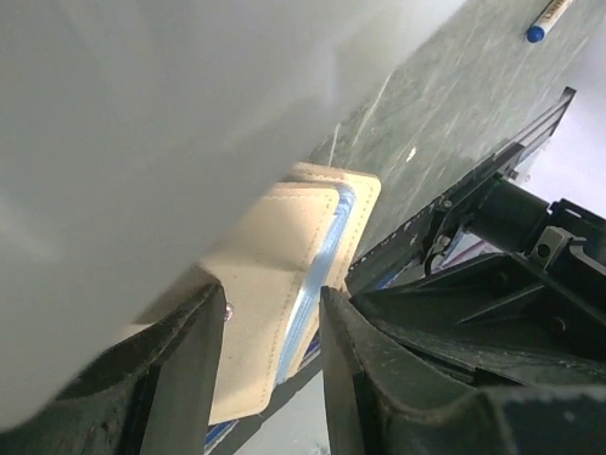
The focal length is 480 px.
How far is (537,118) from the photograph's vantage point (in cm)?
56.3

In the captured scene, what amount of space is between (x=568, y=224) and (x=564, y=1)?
0.601ft

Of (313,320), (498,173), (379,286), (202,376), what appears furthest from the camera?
(498,173)

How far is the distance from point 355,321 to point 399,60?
138 millimetres

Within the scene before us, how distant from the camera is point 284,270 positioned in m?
0.159

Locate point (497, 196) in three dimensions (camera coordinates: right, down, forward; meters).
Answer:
(0.186, -0.029, 0.462)

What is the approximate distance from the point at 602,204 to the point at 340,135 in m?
0.640

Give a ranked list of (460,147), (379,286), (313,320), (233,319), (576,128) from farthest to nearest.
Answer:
(576,128)
(379,286)
(460,147)
(313,320)
(233,319)

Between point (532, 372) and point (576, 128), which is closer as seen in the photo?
point (532, 372)

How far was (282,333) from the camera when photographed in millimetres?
179

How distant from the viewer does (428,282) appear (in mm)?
191

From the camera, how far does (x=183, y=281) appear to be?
0.146 m

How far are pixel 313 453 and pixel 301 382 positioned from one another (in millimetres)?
302

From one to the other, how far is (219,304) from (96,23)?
82mm

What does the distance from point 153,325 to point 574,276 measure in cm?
17.2

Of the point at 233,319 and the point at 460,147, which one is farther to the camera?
the point at 460,147

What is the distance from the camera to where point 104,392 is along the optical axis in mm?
65

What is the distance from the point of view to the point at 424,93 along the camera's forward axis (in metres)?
0.259

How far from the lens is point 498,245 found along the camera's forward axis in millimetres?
469

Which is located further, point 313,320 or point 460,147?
point 460,147

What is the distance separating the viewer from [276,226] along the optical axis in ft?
0.478

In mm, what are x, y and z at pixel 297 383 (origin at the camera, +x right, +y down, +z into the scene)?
(-4, 118, 355)

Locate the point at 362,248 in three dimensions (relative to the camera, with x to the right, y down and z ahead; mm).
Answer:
(39, 14, 315)
